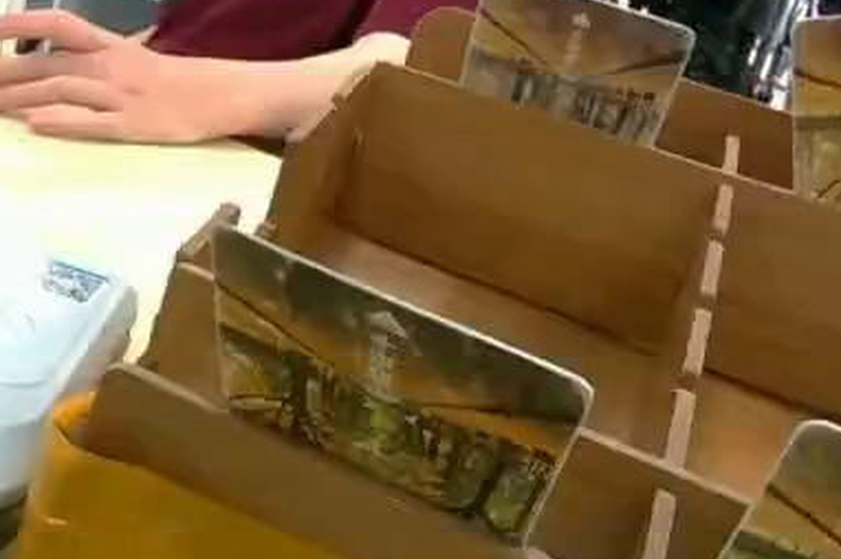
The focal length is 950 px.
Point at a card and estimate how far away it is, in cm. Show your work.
Pixel: (399, 375)
Edges: (217, 316), (556, 464)
Size in pixels = √((556 - 217)² + (464 - 316)²) = 370 px
Physical size ≈ 5.1 cm
Distance = focal length × physical size / size in pixels = 950 × 5.1 / 370 = 13.1 cm
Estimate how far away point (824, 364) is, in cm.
22.8
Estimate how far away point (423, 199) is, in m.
0.253
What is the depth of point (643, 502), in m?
0.157
